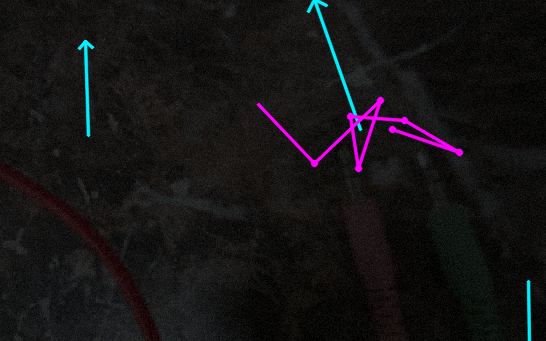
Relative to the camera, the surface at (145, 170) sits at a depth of 130 millimetres.
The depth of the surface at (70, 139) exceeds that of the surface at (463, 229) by 29 millimetres.
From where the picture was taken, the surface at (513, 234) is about 111 millimetres away.
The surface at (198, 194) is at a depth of 125 millimetres.
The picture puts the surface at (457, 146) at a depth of 114 millimetres.
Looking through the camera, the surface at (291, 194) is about 120 millimetres away.
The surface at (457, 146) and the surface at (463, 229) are 20 millimetres apart.
